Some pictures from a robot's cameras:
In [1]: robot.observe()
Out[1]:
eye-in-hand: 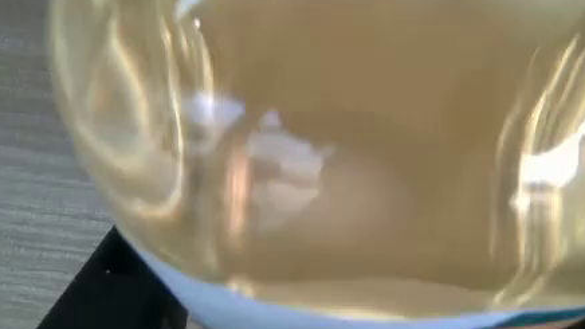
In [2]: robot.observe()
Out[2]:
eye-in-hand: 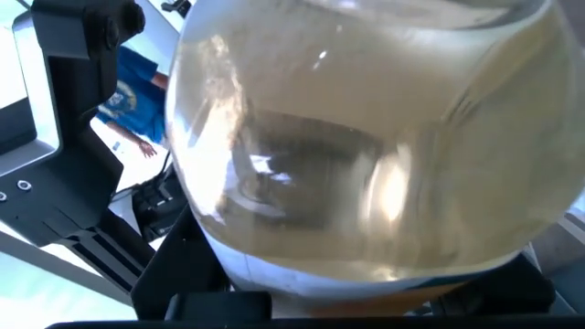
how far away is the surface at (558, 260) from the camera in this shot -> 0.883 metres
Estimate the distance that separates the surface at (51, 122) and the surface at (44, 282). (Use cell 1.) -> 0.069 metres
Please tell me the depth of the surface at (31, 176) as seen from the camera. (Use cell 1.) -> 0.178 metres
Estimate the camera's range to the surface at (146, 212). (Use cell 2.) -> 0.677 metres
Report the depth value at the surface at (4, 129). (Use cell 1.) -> 0.187 metres
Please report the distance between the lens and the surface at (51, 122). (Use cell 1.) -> 0.189 metres
